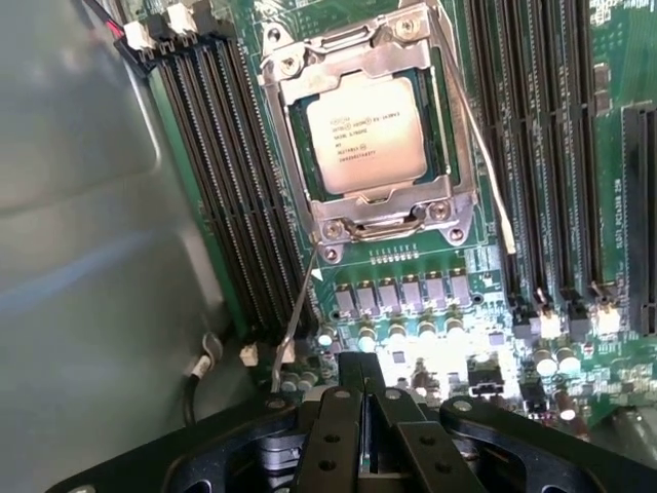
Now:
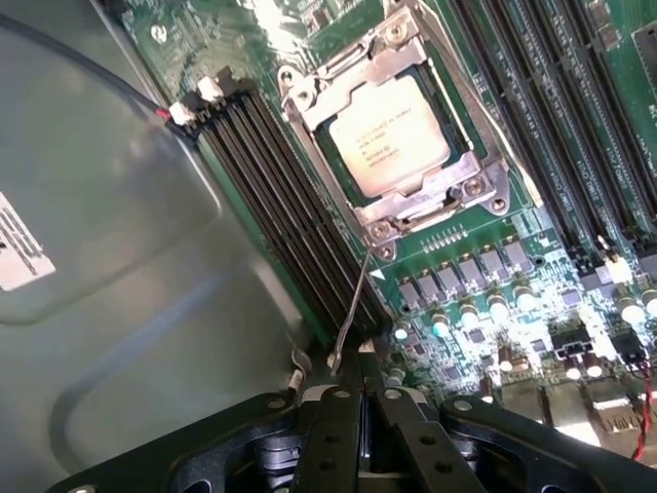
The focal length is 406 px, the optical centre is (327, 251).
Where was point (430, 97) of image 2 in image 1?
[422, 107]
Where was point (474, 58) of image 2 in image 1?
[476, 81]
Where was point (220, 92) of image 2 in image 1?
[192, 27]
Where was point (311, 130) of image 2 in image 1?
[286, 104]
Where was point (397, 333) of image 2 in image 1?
[321, 338]
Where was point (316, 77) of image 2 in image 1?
[308, 47]
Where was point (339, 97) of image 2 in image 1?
[327, 76]
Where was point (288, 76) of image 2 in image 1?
[276, 35]
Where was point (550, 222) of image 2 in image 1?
[499, 264]
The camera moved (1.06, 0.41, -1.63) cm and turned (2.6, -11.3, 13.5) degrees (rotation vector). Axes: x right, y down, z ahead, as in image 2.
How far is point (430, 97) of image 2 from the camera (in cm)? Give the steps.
Match in image 1: (422, 107)
Lens distortion: small
Without the rotation = (422, 107) rotated by (-2.6, 11.3, -13.5) degrees = (472, 91)
Parallax in x = 472 - 430 = 42 px
Pixels from centre = 472 - 327 = 145 px
Depth = (focal length × move right - pixels from centre × move ahead) / parallax = (406 × 1.06 - 145 × (-1.63)) / 42 = (430.36 - (-236.35)) / 42 = 666.71 / 42 = 15.9 cm
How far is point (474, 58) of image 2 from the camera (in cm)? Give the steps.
Match in image 1: (476, 81)
Lens distortion: small
Without the rotation = (476, 81) rotated by (-2.6, 11.3, -13.5) degrees = (523, 47)
Parallax in x = 523 - 474 = 49 px
Pixels from centre = 523 - 327 = 196 px
Depth = (focal length × move right - pixels from centre × move ahead) / parallax = (406 × 1.06 - 196 × (-1.63)) / 49 = (430.36 - (-319.48)) / 49 = 749.84 / 49 = 15.3 cm
